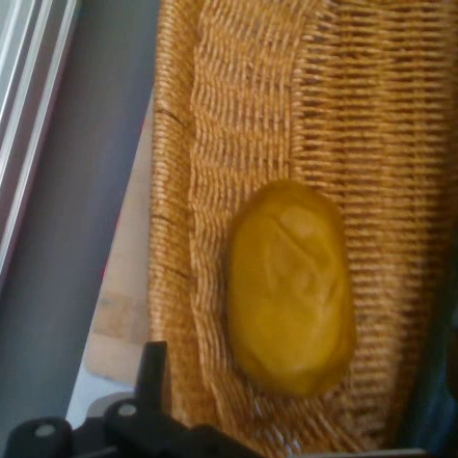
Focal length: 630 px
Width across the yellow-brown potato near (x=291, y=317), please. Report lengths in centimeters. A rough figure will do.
about 5 centimeters
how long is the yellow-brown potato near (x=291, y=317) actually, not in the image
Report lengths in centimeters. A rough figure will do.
about 9 centimeters
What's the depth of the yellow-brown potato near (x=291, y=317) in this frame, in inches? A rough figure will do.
about 10 inches
